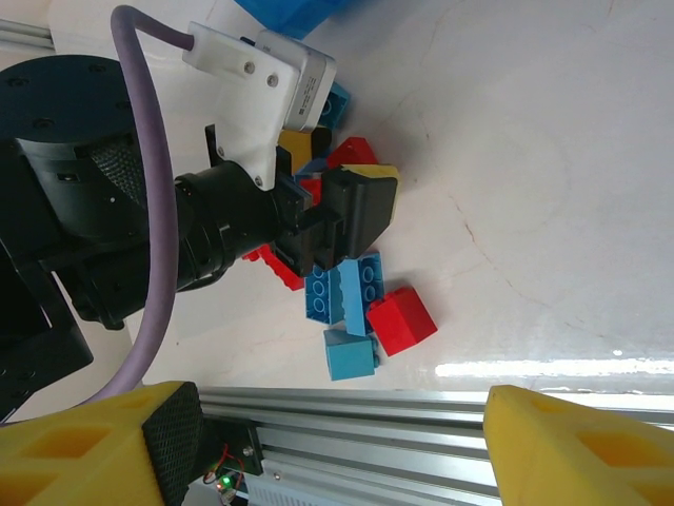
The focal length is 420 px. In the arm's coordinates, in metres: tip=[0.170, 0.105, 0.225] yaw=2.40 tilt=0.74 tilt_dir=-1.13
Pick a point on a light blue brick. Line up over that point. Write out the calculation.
Light blue brick: at (321, 290)
Where the gripper would land: (566, 253)
Offset right in the image ≈ -0.193 m
Offset up in the image ≈ -0.060 m
Image right, in the arm's axes = (cos(yaw), sin(yaw)) = (cos(2.40), sin(2.40)) = (-0.737, 0.675)
Image up, in the arm's axes = (-sin(yaw), cos(yaw)) = (-0.675, -0.737)
Move = offset right * image right + offset up * image up = -0.193 * (-0.737, 0.675) + (-0.060) * (-0.675, -0.737) = (0.183, -0.086) m
Target = tip + move = (0.170, 0.105) + (0.183, -0.086) = (0.353, 0.019) m
Length of the move = sqrt(0.183^2 + (-0.086)^2) = 0.202 m
Lined up already (within 0.02 m)? 0.202 >= 0.02, so no
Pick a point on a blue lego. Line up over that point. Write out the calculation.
Blue lego: at (352, 353)
Where the gripper would land: (566, 253)
Offset right in the image ≈ -0.150 m
Offset up in the image ≈ -0.106 m
Image right, in the arm's axes = (cos(yaw), sin(yaw)) = (cos(2.40), sin(2.40)) = (-0.737, 0.675)
Image up, in the arm's axes = (-sin(yaw), cos(yaw)) = (-0.675, -0.737)
Move = offset right * image right + offset up * image up = -0.150 * (-0.737, 0.675) + (-0.106) * (-0.675, -0.737) = (0.182, -0.023) m
Target = tip + move = (0.170, 0.105) + (0.182, -0.023) = (0.352, 0.082) m
Length of the move = sqrt(0.182^2 + (-0.023)^2) = 0.183 m
Lined up already (within 0.02 m)? 0.183 >= 0.02, so no
